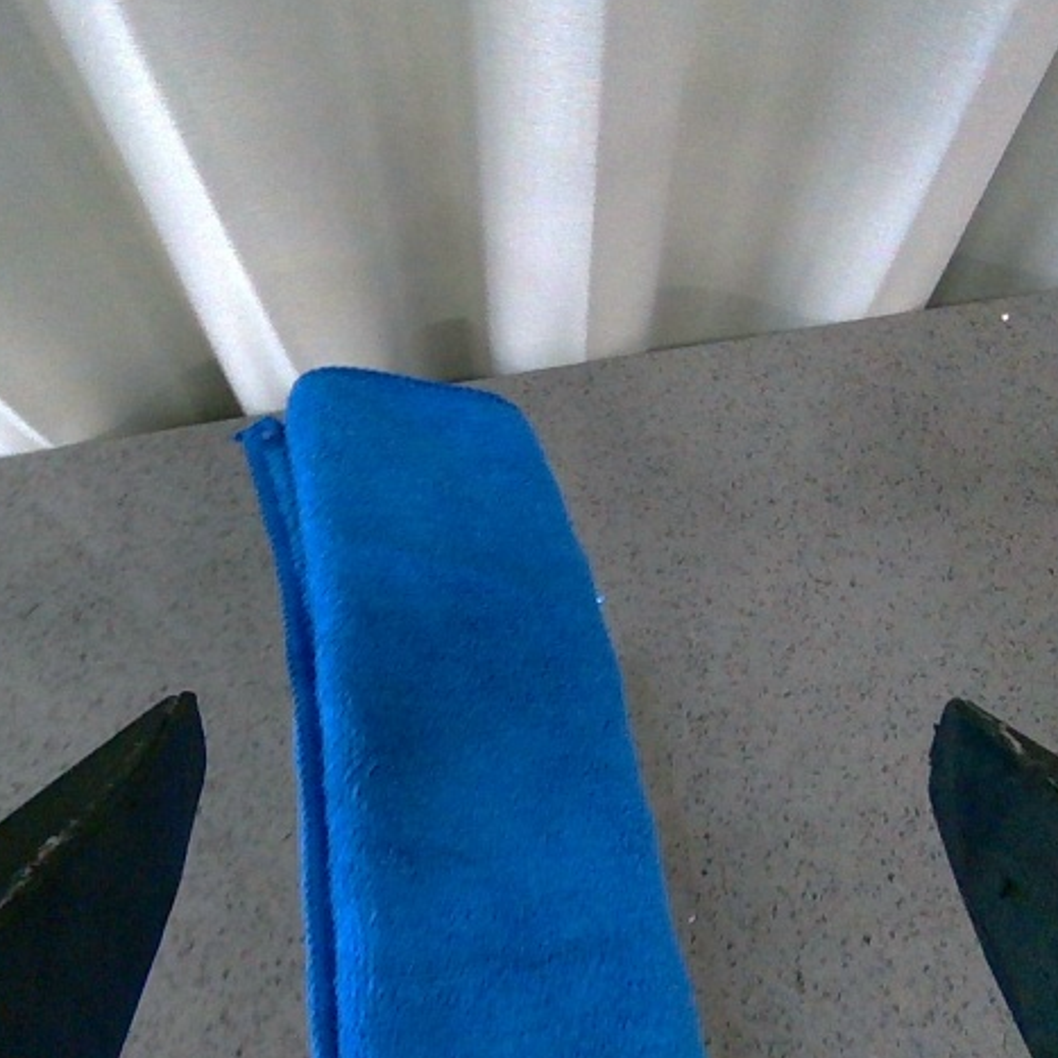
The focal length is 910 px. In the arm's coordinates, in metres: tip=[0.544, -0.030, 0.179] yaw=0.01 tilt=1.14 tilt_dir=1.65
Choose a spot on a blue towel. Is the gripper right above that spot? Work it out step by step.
Blue towel: pixel (490, 932)
Going straight down, the gripper lands at: (583, 966)
Error right in the picture ≈ -0.021 m
Error up in the picture ≈ 0.005 m
Picture right, in the arm's axes = (cos(yaw), sin(yaw)) = (cos(0.01), sin(0.01)) = (1.000, 0.010)
Picture up, in the arm's axes = (-sin(yaw), cos(yaw)) = (-0.010, 1.000)
Move = error right · picture right + error up · picture up = -0.021 · (1.000, 0.010) + 0.005 · (-0.010, 1.000) = (-0.021, 0.005) m
New position = tip + move = (0.544, -0.030) + (-0.021, 0.005) = (0.523, -0.025) m
Length of the move = √((-0.021)² + 0.005²) = 0.022 m
Lined up (within 0.02 m)? 0.022 ≥ 0.02, so no
